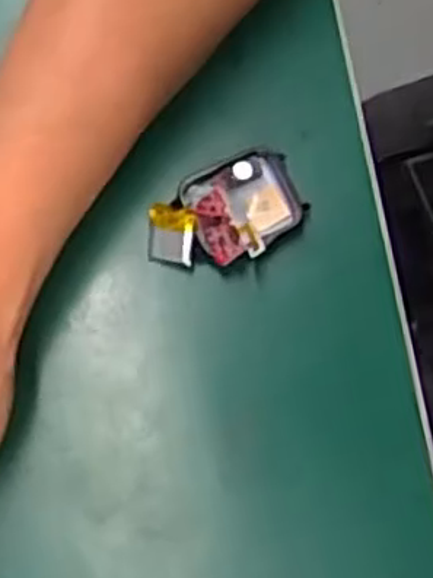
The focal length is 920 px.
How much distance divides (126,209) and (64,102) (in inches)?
2.80

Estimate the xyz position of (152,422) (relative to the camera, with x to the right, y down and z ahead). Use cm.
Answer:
(-2.5, 5.1, 35.5)

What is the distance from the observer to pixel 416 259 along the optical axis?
50.3 centimetres

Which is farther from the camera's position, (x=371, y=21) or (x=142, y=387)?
(x=371, y=21)

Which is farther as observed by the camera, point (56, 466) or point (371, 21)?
point (371, 21)

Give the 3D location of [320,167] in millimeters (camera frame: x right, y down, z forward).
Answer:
(42, -50, 379)

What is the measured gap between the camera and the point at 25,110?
0.307m

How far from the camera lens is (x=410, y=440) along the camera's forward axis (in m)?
0.363

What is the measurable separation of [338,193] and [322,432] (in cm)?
9.6

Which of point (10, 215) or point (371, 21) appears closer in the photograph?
point (10, 215)

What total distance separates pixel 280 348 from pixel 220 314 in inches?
1.06

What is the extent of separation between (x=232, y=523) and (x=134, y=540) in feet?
0.123

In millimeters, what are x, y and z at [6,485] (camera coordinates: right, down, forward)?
(-79, 73, 342)

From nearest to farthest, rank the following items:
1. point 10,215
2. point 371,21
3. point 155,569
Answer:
1. point 10,215
2. point 155,569
3. point 371,21

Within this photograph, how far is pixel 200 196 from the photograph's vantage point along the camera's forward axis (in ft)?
1.208

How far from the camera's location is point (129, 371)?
358 mm

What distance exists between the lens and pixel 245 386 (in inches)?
14.25

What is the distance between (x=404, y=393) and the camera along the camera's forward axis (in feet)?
1.197

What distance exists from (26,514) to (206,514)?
6.7 centimetres

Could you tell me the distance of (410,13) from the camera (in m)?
1.170

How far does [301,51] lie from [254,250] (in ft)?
0.308

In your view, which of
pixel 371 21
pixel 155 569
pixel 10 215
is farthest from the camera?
pixel 371 21

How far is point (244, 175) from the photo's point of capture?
366 millimetres
